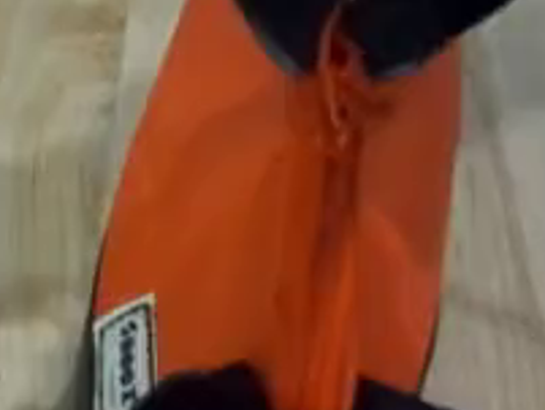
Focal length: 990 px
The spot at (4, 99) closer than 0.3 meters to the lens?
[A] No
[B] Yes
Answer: A
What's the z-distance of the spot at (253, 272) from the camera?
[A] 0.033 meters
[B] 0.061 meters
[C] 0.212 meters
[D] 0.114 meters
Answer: C
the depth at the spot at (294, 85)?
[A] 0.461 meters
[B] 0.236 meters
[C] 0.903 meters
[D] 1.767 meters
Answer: B
